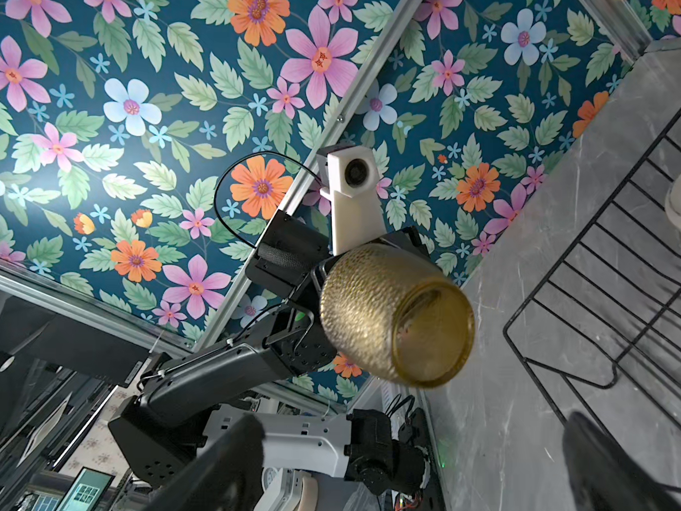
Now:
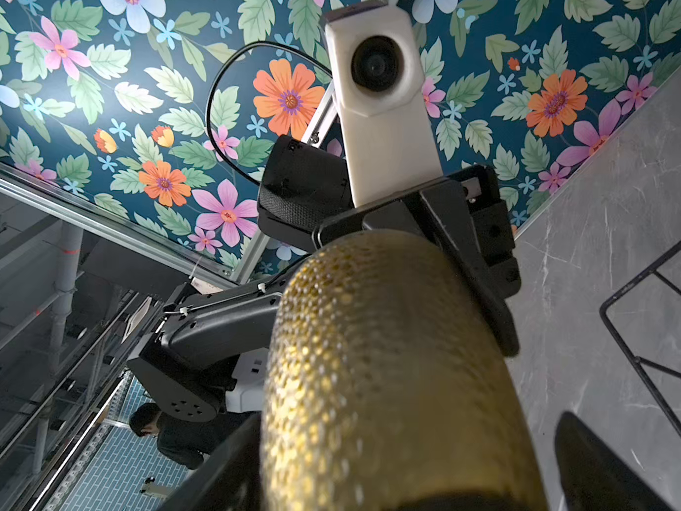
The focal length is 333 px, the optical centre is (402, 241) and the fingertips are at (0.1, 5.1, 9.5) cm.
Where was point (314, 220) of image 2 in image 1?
[291, 273]
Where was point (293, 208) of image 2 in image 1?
[285, 260]
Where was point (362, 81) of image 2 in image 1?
[349, 181]
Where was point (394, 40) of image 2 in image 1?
[365, 160]
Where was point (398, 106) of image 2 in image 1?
[366, 192]
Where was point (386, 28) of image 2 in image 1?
[361, 155]
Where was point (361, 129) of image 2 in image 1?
[345, 204]
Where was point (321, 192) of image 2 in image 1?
[304, 252]
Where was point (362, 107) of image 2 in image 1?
[349, 192]
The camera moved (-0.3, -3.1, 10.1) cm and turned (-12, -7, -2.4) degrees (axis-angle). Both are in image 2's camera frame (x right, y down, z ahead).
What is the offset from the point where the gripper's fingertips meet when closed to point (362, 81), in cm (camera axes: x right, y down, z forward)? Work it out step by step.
In image 1: (349, 181)
Lens distortion: small, but non-square pixels can throw off triangulation
Estimated depth ~ 13.4 cm
Right of the camera ~ -1.6 cm
Down from the camera ~ -6.0 cm
Offset = (right, down, depth) - fingertips = (-1.6, -6.0, 13.4) - (0.1, 5.1, 9.5) = (-1.7, -11.1, 3.9) cm
Is that point where the fingertips would close? no
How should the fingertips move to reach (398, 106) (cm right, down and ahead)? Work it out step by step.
In image 1: (366, 192)
Lens distortion: small, but non-square pixels can throw off triangulation
Estimated depth ~ 14.3 cm
Right of the camera ~ -0.1 cm
Down from the camera ~ -5.4 cm
Offset = (right, down, depth) - fingertips = (-0.1, -5.4, 14.3) - (0.1, 5.1, 9.5) = (-0.2, -10.5, 4.8) cm
Is that point where the fingertips would close? no
